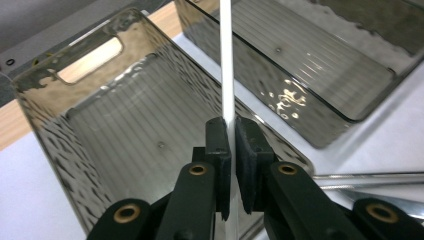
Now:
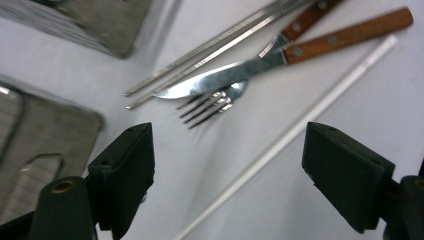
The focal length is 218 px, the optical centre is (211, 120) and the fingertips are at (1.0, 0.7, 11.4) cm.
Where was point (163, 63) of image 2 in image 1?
[348, 167]
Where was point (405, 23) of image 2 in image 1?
out of view
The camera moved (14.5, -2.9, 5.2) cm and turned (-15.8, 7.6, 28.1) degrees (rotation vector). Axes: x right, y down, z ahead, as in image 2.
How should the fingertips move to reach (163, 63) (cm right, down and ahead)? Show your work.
Match in image 1: (348, 167)
Lens distortion: small
With the camera's turn undone = (348, 167) rotated by (15.8, -7.6, -28.1) degrees = (305, 48)
Disparity in x = 305 - 163 = 142 px
Pixels from centre = 305 - 211 = 94 px
Depth = (focal length * move right - pixels from centre * move ahead) / disparity = (218 * 14.5 - 94 * 5.2) / 142 = (3161 - 488.8) / 142 = 2672.2 / 142 = 18.8 cm
Right of the camera = (x - centre x) * depth / focal length = (163 - 211) * 18.8 / 218 = -4.1 cm
Down from the camera = (y - centre y) * depth / focal length = (63 - 120) * 18.8 / 218 = -4.9 cm
Offset = (right, down, depth) - fingertips = (-4.1, -4.9, 18.8) - (1.0, 0.7, 11.4) = (-5.1, -5.6, 7.4) cm
Would the fingertips close on that exact spot? no
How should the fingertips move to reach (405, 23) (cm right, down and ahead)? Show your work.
Match in image 1: out of view, so can't triangulate
Depth ~ 16.2 cm
Right of the camera = (x - centre x) * depth / focal length = (405 - 211) * 16.2 / 218 = 14.4 cm
Down from the camera = (y - centre y) * depth / focal length = (23 - 120) * 16.2 / 218 = -7.2 cm
Offset = (right, down, depth) - fingertips = (14.4, -7.2, 16.2) - (1.0, 0.7, 11.4) = (13.4, -7.9, 4.8) cm
Would the fingertips close on that exact spot? no
